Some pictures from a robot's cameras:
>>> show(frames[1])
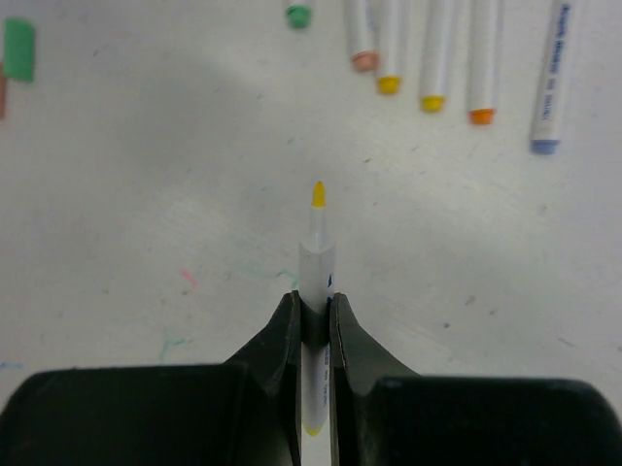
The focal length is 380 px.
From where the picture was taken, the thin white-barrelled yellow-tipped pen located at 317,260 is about 15.4 cm away.
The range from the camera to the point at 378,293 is 22.5 cm.
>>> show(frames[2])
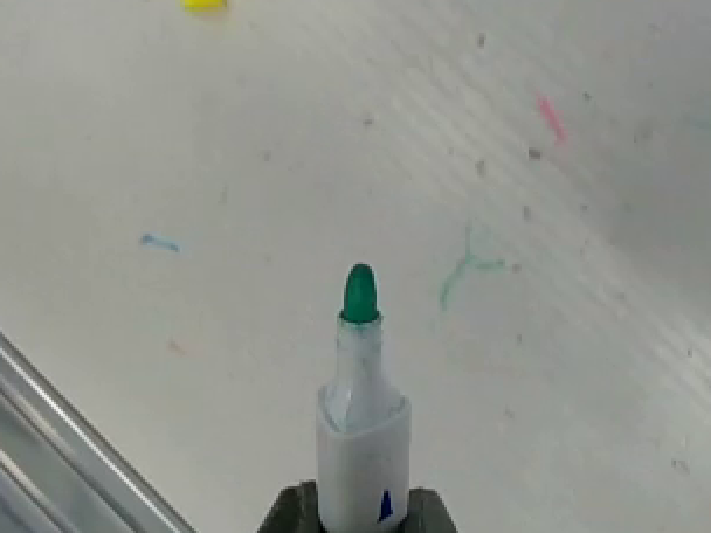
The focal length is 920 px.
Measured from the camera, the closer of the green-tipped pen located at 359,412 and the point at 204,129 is the green-tipped pen located at 359,412.
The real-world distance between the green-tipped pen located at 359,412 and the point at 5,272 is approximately 27.3 cm.
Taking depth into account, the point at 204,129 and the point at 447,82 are 8.4 cm apart.
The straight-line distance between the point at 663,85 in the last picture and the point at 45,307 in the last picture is 23.2 cm.
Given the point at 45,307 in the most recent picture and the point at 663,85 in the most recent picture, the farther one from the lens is the point at 45,307 in the most recent picture.
